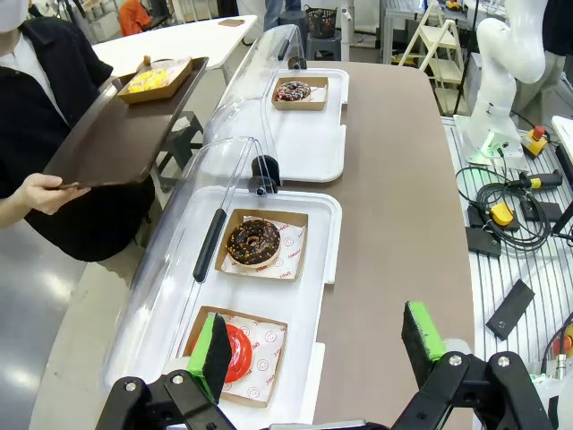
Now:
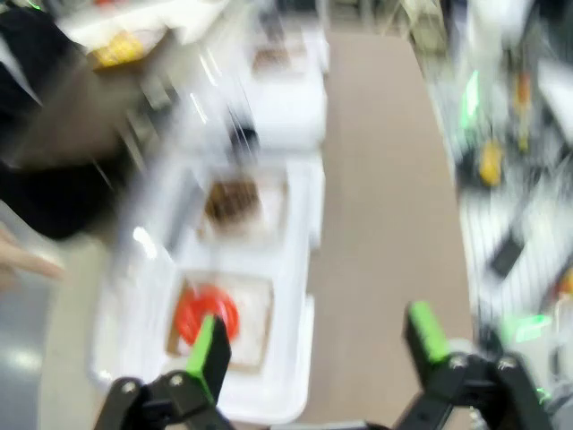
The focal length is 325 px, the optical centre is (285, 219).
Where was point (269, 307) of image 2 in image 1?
[281, 345]
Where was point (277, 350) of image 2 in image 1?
[285, 386]
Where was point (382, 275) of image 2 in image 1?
[392, 322]
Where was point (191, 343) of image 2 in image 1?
hidden
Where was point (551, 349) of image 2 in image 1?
[552, 397]
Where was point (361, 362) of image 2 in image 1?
[365, 403]
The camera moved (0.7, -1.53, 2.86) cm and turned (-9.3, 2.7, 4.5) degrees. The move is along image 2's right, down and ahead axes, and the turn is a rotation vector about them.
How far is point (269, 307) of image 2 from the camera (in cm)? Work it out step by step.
In image 1: (281, 345)
Lens distortion: too large to triangulate
Depth ≈ 45.9 cm
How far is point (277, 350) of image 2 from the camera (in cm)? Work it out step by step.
In image 1: (285, 386)
Lens distortion: too large to triangulate
Depth ≈ 43.0 cm
